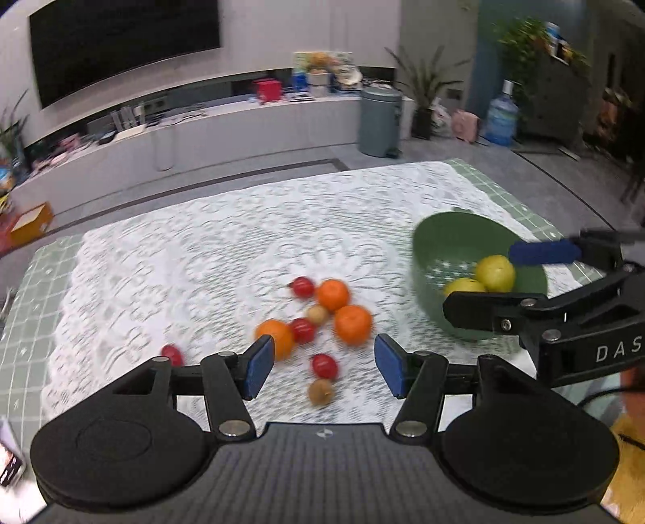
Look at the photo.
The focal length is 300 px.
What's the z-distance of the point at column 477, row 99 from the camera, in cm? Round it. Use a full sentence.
From the lens, the point at column 477, row 99 is about 211 centimeters away.
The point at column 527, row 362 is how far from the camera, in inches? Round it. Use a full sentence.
Along the camera's viewing axis, the point at column 527, row 362 is 12 inches out.
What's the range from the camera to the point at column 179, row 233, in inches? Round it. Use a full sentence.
Measured from the camera, the point at column 179, row 233 is 20 inches away.
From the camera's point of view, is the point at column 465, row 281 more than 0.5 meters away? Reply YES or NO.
NO.
